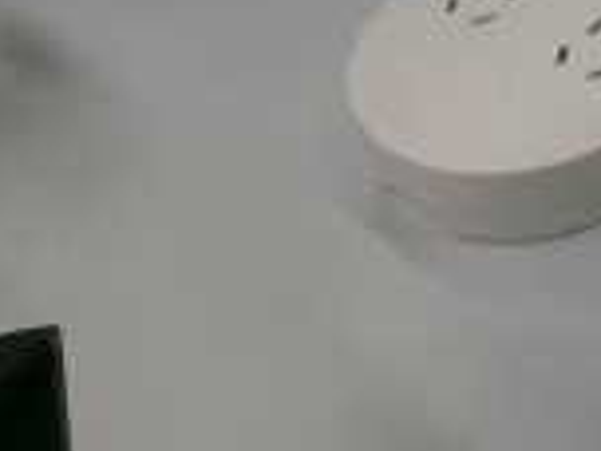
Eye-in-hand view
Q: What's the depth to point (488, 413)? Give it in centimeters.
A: ~21.0 cm
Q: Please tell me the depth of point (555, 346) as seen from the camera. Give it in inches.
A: ~8.5 in
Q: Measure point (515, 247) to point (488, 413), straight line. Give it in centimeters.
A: ~5.2 cm
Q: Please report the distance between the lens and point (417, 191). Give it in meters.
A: ~0.242 m
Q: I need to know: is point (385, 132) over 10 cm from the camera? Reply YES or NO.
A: YES
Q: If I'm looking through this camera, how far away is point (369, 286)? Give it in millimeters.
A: ~247 mm
